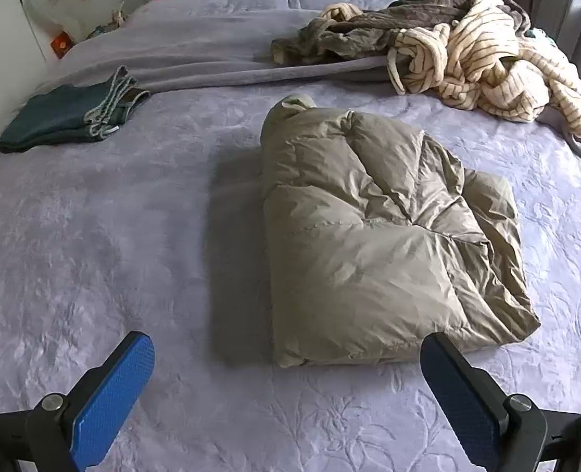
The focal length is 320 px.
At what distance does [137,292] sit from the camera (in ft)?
1.165

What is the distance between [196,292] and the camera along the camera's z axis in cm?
35.2

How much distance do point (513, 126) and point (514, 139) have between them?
0.056 metres

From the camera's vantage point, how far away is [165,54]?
26.67 inches

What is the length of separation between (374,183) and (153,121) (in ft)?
1.515

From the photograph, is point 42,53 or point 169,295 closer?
point 169,295

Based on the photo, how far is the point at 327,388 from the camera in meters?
0.280

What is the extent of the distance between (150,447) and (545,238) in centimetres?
57.5

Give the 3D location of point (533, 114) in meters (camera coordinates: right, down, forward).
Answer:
(0.541, -0.270, 0.520)

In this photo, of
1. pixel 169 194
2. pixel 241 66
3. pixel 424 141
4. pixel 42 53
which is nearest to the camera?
pixel 424 141

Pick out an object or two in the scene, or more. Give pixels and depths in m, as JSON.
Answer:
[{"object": "beige puffer jacket", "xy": [382, 235], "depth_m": 0.289}, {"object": "lilac embossed cover", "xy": [75, 261], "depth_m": 0.376}]

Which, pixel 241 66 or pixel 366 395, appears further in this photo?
pixel 241 66

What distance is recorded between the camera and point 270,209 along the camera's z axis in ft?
1.142

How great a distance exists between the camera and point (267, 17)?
790 millimetres

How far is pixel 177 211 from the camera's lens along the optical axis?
42.8 centimetres

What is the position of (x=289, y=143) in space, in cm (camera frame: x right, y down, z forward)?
(-0.1, -10.9, 36.8)

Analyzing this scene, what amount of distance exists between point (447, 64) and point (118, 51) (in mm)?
887

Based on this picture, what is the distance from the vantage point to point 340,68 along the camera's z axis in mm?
581
